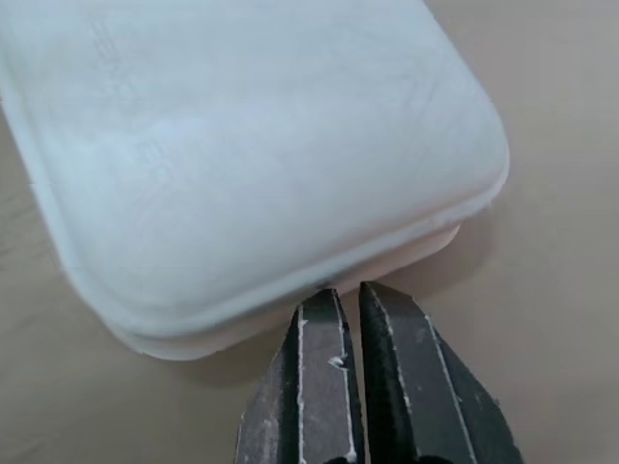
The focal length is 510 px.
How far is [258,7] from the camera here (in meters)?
0.11

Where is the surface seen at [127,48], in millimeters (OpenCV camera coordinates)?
(-35, -35, 97)

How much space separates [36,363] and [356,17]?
9.5cm

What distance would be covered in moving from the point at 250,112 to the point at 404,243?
0.04 m

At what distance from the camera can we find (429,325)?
76 millimetres

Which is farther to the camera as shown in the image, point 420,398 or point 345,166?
point 345,166

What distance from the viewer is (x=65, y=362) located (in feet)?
0.30

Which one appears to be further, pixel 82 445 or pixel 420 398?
pixel 82 445

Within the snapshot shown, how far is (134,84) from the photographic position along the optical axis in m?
0.09

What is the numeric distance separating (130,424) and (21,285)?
0.113ft

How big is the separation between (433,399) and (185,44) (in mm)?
79

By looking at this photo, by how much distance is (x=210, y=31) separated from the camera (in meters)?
0.10

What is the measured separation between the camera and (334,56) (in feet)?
0.35

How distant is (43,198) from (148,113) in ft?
0.08

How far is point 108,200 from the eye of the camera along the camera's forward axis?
85 mm

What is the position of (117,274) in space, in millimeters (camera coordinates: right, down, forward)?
(-32, 7, 83)

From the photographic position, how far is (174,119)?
0.301 ft

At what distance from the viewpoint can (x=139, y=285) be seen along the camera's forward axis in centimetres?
8.2

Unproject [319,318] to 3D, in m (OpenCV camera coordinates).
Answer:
(0.001, 0.013, 0.077)

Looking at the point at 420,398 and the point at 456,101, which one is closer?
the point at 420,398

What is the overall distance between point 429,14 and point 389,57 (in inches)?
0.72
